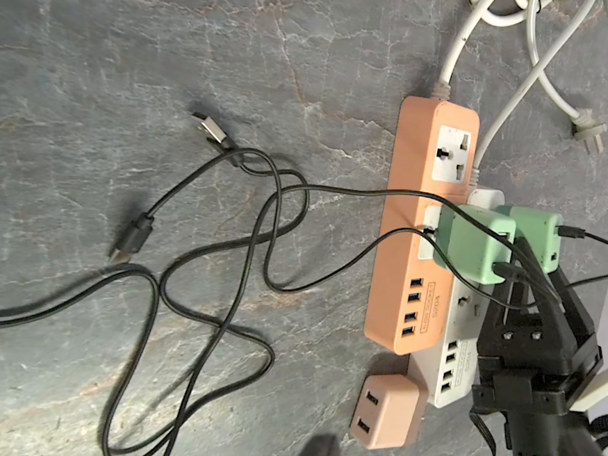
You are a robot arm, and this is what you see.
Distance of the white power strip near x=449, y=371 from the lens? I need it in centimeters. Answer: 34.4 centimeters
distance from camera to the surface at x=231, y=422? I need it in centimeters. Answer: 29.0 centimeters
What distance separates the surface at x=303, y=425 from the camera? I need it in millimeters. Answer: 320 millimeters
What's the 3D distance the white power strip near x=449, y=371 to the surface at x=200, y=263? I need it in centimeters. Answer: 19.8 centimeters
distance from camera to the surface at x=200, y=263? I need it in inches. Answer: 10.1 inches
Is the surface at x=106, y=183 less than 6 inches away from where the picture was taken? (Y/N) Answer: N
